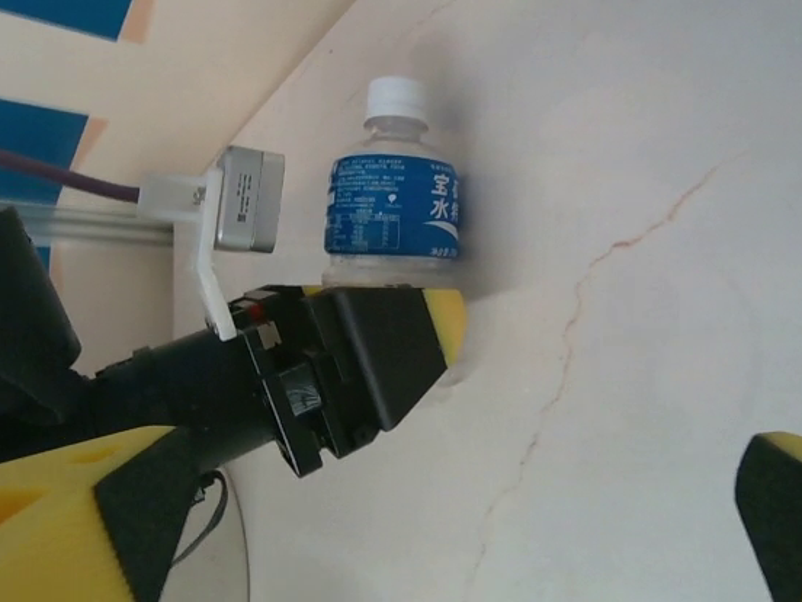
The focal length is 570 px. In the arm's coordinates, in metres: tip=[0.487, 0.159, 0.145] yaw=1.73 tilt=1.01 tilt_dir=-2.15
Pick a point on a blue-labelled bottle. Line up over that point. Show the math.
Blue-labelled bottle: pixel (394, 202)
Spot straight below the gripper: (781, 400)
Error right in the image ≈ -0.140 m
Error up in the image ≈ 0.078 m
Image right, in the arm's axes = (cos(yaw), sin(yaw)) = (cos(1.73), sin(1.73)) = (-0.159, 0.987)
Image up, in the arm's axes = (-sin(yaw), cos(yaw)) = (-0.987, -0.159)
Move = error right · image right + error up · image up = -0.140 · (-0.159, 0.987) + 0.078 · (-0.987, -0.159) = (-0.055, -0.151) m
Target = tip + move = (0.487, 0.159) + (-0.055, -0.151) = (0.432, 0.008) m
Length of the move = √((-0.055)² + (-0.151)²) = 0.161 m
Lined up already (within 0.02 m)? 0.161 ≥ 0.02, so no
